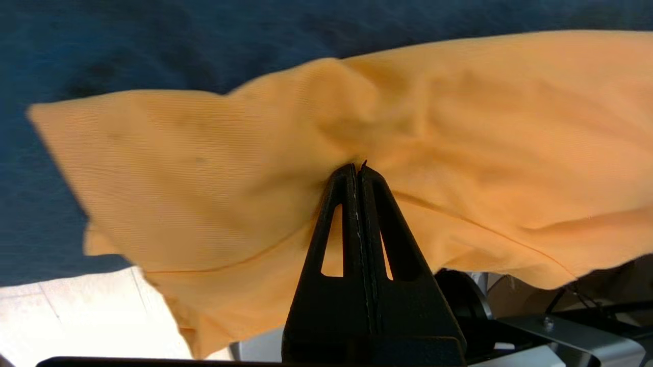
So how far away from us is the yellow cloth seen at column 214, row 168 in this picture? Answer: Close to 113 mm.
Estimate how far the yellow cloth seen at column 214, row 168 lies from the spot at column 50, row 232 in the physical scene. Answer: About 77 mm apart.
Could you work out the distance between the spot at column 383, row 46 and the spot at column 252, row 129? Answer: 54 mm or so.
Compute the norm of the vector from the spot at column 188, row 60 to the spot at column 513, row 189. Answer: 141 mm
